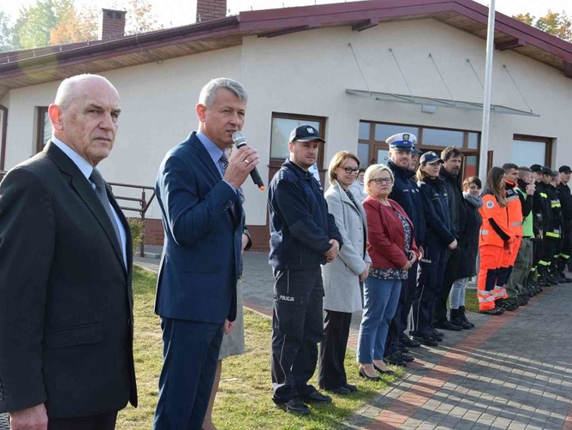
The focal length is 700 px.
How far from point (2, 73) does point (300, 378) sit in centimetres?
1262

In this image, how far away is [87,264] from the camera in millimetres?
2497

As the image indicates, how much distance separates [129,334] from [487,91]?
12198mm

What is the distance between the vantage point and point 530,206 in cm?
1177

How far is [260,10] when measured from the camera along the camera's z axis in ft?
50.4

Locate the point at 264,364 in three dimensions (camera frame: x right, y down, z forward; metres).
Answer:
(-0.21, 1.45, 6.78)

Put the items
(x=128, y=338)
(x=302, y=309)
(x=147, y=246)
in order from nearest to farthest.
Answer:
(x=128, y=338) < (x=302, y=309) < (x=147, y=246)

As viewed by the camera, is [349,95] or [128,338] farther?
[349,95]

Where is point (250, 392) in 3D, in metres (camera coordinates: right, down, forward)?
(-0.30, 1.50, 5.91)

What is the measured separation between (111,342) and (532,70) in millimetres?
18620

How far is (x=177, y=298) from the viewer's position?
335cm

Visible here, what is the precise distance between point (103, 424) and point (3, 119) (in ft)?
55.2

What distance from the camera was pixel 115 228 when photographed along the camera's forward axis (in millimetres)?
2696

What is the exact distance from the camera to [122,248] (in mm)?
2720

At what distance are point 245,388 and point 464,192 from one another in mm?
5133

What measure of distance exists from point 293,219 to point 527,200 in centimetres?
770

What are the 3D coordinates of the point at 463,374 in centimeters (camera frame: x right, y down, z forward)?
(179, 161, 705)

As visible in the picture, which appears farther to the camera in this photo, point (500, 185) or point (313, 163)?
point (500, 185)

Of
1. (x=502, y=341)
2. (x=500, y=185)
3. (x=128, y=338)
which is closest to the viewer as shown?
(x=128, y=338)

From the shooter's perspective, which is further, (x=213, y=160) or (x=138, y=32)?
(x=138, y=32)

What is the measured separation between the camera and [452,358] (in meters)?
7.71

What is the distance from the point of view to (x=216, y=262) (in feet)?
11.1

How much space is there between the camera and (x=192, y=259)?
336 centimetres
